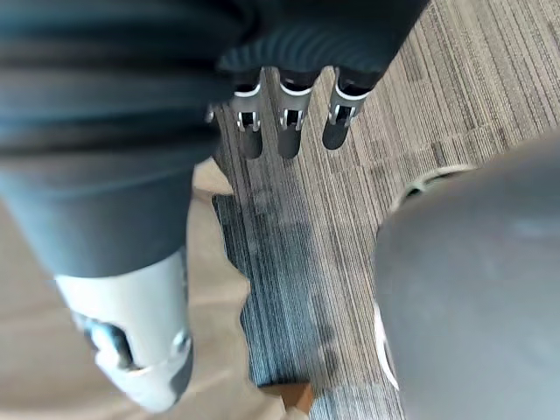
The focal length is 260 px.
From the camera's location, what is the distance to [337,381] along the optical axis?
56.8 cm

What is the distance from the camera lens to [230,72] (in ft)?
0.20

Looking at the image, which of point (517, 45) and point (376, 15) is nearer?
point (376, 15)

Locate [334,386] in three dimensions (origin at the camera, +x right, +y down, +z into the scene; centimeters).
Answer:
(13.3, 35.9, 56.9)

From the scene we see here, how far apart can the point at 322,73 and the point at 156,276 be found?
26.16 inches

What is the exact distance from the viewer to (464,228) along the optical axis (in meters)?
0.08

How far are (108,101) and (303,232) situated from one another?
0.58m

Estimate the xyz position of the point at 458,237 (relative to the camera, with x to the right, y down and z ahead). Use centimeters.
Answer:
(5.8, 0.5, 8.2)

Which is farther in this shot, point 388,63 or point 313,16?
point 388,63

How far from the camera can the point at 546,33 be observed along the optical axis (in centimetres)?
46.0

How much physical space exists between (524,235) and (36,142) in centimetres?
10.9

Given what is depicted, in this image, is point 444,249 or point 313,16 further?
point 444,249

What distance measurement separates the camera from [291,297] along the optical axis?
61.2cm

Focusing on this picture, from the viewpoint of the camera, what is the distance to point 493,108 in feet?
1.60

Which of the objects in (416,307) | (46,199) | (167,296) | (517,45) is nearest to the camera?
(46,199)

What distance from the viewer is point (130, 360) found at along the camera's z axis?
2.75 inches

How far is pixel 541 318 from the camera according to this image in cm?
6.5

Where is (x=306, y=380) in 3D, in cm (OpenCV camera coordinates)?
(7.6, 35.9, 59.1)

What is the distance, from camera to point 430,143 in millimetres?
522

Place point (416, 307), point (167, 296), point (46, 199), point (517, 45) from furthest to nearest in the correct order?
point (517, 45) → point (416, 307) → point (167, 296) → point (46, 199)

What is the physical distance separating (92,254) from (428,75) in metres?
0.66

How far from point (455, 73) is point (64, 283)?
0.68 meters
